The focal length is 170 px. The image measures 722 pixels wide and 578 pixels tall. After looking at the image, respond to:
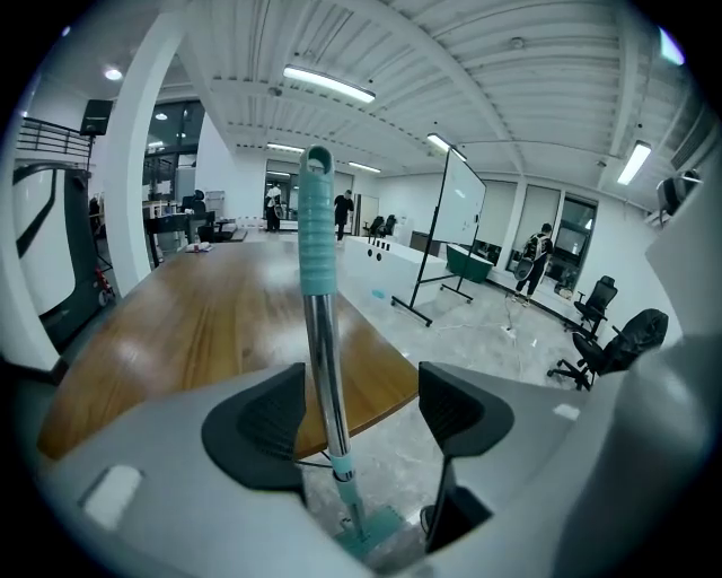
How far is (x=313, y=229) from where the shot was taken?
0.094 m

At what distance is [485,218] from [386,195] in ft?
10.846

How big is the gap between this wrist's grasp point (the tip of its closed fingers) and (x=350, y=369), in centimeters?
14.5

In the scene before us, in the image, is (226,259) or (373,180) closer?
(226,259)

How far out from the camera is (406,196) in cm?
495.1

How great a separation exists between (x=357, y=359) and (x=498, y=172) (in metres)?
4.911

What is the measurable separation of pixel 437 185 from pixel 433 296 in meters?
3.645

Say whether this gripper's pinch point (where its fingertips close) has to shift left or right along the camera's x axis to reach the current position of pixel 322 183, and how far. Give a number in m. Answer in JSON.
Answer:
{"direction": "left", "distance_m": 0.032}

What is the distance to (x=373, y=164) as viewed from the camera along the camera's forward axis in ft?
15.018

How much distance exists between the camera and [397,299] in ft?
6.319

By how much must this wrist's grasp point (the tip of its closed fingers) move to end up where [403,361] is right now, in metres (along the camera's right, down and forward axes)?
(0.057, 0.079, 0.144)

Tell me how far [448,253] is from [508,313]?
203.4cm

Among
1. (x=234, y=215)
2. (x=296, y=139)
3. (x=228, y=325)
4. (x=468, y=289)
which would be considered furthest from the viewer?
(x=234, y=215)

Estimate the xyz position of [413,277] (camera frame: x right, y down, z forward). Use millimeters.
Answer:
(543, -34, 1787)

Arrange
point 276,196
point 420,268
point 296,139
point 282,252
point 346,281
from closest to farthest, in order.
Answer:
1. point 282,252
2. point 420,268
3. point 346,281
4. point 296,139
5. point 276,196

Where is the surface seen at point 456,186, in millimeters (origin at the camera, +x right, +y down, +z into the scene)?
(938, -943, 1454)

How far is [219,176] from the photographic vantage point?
3270 mm

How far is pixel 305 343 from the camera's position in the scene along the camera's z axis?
264 millimetres

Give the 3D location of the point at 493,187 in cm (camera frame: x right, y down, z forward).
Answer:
(318.8, -226.1, 322.5)

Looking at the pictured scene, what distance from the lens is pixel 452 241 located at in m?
1.769

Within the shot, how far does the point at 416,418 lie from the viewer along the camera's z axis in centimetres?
75.8

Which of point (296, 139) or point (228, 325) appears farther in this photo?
point (296, 139)

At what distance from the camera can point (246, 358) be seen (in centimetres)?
20.8

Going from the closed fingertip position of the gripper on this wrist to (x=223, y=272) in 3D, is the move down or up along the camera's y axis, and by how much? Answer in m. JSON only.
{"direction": "up", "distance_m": 0.077}

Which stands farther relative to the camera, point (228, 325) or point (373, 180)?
point (373, 180)

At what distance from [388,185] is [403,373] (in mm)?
6215

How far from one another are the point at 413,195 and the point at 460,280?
3.511 m
